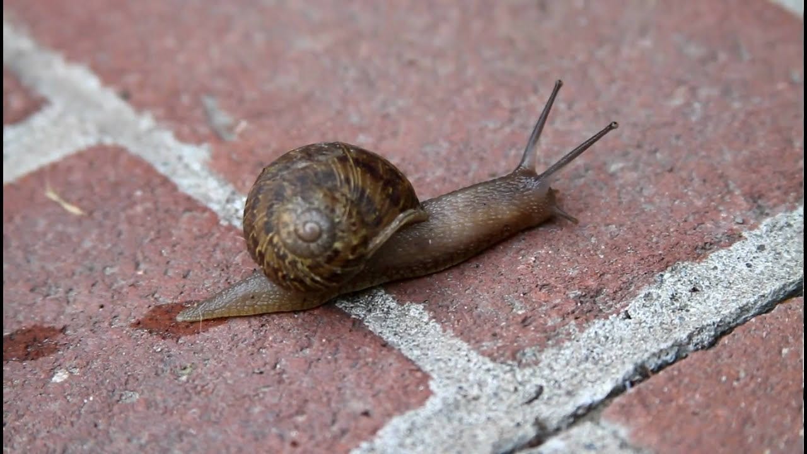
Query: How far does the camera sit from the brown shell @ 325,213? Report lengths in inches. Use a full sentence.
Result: The camera sees the brown shell @ 325,213 at a depth of 9.0 inches.
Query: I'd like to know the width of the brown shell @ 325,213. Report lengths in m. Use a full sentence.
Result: The real-world width of the brown shell @ 325,213 is close to 0.028 meters.
